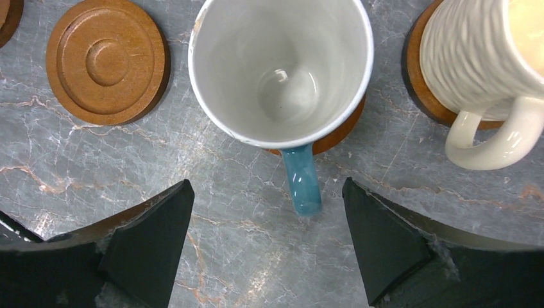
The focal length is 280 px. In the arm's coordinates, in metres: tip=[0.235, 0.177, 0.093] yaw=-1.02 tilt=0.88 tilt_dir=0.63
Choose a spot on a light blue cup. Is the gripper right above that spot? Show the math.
Light blue cup: at (282, 31)
Where the gripper would land: (278, 173)
Offset right in the image: about 0.007 m
Offset up in the image: about 0.090 m
Image right, in the arm's axes = (cos(yaw), sin(yaw)) = (cos(-1.02), sin(-1.02)) = (0.523, -0.852)
Image up, in the arm's axes = (-sin(yaw), cos(yaw)) = (0.852, 0.523)
Move = offset right * image right + offset up * image up = 0.007 * (0.523, -0.852) + 0.090 * (0.852, 0.523) = (0.080, 0.041) m
Target = tip + move = (0.235, 0.177) + (0.080, 0.041) = (0.315, 0.218) m
Distance to move = sqrt(0.080^2 + 0.041^2) = 0.090 m
Lined up (within 0.02 m)? 0.090 >= 0.02, so no
